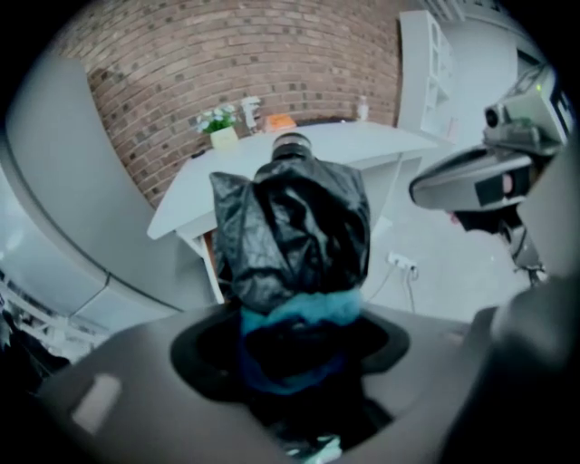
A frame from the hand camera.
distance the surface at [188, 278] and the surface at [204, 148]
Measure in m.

About 0.704 metres apart.

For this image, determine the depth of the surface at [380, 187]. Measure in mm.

Close to 619 millimetres.

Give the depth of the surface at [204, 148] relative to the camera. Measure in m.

About 0.562 metres from the camera.

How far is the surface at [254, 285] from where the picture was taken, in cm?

Roughly 7.1 centimetres.

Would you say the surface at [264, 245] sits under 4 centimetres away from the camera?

No.

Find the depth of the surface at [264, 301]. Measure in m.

Its depth is about 0.071 metres.

